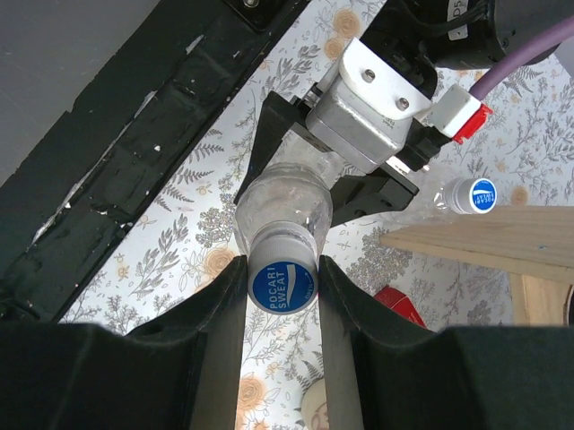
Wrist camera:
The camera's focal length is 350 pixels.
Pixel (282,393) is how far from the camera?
46.5 cm
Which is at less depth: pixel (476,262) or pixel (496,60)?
Pixel (496,60)
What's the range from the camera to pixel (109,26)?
38.0 cm
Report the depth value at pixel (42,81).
36.2 cm
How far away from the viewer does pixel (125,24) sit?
38.4 cm
